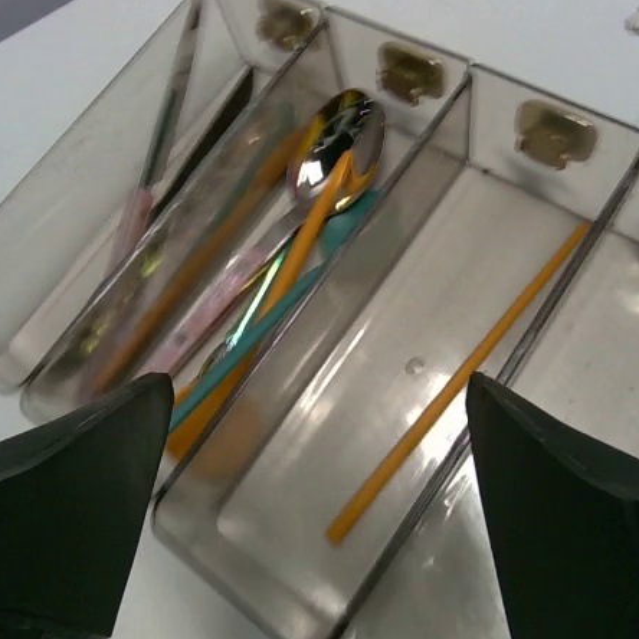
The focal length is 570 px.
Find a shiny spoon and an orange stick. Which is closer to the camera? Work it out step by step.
Shiny spoon: pixel (349, 123), depth ≈ 28.5 cm
Orange stick: pixel (409, 441), depth ≈ 25.0 cm
Depths: 25.0 < 28.5
Closer to the camera: orange stick
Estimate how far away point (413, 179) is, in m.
0.244
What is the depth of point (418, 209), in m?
0.268
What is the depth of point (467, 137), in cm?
27.1
